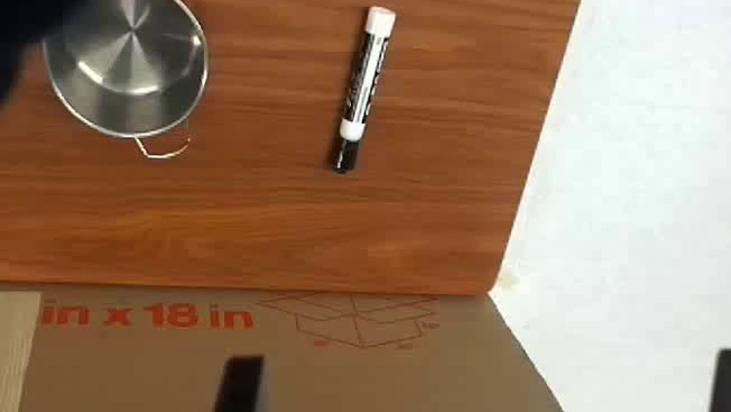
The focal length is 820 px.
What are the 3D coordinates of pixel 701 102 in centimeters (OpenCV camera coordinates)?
(55.6, -16.8, 139.9)

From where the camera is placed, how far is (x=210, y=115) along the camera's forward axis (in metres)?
0.59

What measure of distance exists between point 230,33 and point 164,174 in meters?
0.11

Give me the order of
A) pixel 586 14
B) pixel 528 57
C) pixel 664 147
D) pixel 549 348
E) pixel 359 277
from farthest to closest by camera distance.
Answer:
pixel 549 348 > pixel 664 147 > pixel 586 14 > pixel 359 277 > pixel 528 57

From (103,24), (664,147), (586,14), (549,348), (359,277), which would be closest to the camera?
(103,24)

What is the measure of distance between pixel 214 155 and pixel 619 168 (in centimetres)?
98.3

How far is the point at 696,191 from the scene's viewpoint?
1.48 metres

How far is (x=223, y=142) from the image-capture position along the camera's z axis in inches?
23.61

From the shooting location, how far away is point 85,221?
1.986 ft

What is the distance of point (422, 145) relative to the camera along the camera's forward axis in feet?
2.07

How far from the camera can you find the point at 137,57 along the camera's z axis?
560 mm

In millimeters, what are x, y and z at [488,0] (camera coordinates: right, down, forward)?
(85, -141, 589)

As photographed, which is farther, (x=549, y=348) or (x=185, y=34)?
(x=549, y=348)

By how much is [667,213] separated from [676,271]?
0.435 feet

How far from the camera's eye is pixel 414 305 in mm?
675

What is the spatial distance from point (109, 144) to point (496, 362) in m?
0.33

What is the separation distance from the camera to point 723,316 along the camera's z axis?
64.04 inches

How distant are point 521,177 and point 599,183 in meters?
0.81

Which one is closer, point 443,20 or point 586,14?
point 443,20

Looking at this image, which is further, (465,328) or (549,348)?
(549,348)

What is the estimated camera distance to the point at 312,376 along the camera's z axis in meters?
0.58

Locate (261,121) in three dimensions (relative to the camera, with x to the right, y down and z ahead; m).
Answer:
(-0.075, -0.060, 0.598)

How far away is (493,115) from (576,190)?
84.0 cm
